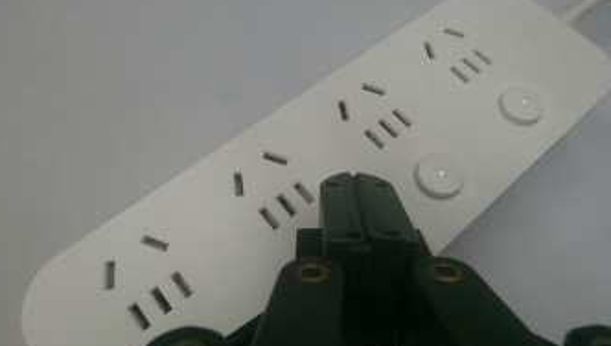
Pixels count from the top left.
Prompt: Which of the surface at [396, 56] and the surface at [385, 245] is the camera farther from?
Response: The surface at [396, 56]

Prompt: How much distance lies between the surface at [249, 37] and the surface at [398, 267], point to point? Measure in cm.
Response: 14.5 cm

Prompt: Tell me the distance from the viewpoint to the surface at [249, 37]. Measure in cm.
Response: 18.8 cm

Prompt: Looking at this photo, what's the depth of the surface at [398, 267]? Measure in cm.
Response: 7.6 cm

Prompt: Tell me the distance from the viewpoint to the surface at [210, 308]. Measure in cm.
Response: 11.0 cm

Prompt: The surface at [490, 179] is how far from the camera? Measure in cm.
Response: 12.9 cm

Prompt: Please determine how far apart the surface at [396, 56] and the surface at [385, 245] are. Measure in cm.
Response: 10.1 cm

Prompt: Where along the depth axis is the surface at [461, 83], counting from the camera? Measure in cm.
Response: 14.7 cm

